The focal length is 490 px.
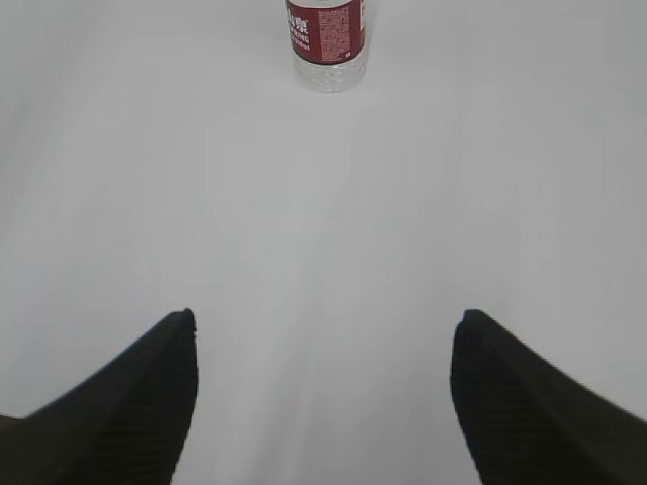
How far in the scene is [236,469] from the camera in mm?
293

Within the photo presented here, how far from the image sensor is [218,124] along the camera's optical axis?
16.49 inches

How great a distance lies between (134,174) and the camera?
398mm

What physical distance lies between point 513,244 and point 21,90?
1.435ft

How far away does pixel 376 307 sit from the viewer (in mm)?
334

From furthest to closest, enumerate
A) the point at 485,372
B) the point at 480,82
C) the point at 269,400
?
the point at 480,82, the point at 269,400, the point at 485,372

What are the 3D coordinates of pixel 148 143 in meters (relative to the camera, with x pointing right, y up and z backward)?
(-0.147, 0.066, -0.412)

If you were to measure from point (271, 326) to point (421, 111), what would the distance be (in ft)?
0.706

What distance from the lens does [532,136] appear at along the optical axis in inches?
15.52

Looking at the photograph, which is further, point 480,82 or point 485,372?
point 480,82

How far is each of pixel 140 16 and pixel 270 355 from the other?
361 millimetres

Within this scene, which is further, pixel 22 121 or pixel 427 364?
pixel 22 121

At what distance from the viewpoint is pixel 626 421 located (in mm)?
72

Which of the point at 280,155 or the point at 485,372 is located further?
the point at 280,155

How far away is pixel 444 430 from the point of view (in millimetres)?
296

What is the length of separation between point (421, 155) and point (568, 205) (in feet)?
0.371

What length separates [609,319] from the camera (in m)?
0.322

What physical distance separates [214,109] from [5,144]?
17.6 centimetres

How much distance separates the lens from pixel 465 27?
456 mm

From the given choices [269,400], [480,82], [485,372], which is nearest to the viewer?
[485,372]

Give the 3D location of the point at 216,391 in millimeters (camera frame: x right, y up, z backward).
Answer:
(-69, -106, -314)

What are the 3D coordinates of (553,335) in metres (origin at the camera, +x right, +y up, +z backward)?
(0.145, -0.071, -0.319)

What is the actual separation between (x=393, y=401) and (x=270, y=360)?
8.2 centimetres
